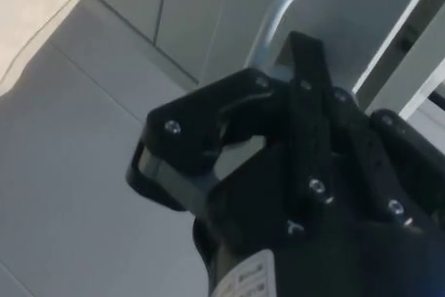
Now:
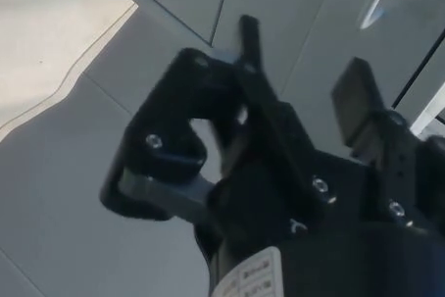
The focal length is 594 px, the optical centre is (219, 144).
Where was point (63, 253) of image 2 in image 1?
[36, 235]
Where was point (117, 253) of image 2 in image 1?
[91, 235]
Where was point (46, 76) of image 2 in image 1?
out of view
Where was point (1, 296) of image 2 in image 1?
out of view
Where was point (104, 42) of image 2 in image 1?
[53, 28]
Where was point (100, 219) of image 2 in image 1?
[74, 200]
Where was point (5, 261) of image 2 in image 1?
out of view
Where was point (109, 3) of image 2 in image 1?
out of view
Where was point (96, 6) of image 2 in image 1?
out of view
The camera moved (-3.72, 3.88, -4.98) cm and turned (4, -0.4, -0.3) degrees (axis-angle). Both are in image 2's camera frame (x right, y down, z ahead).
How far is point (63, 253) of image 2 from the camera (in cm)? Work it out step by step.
Same point in image 1: (36, 235)
Lens distortion: small
Corrected for the turn = (36, 235) rotated by (-4, 0.4, 0.3) degrees = (38, 277)
Disparity in x = 38 - 63 = -25 px
Pixels from centre = 38 - 219 = -181 px
Depth = (focal length * move right - pixels from centre * move ahead) / disparity = (594 * (-3.72) - (-181) * (-4.98)) / (-25) = (-2209.68 - 901.38) / (-25) = -3111.06 / (-25) = 124.4 cm
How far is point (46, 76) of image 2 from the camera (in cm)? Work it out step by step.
Same point in image 1: out of view, so can't triangulate
Depth by eye ≈ 65.0 cm
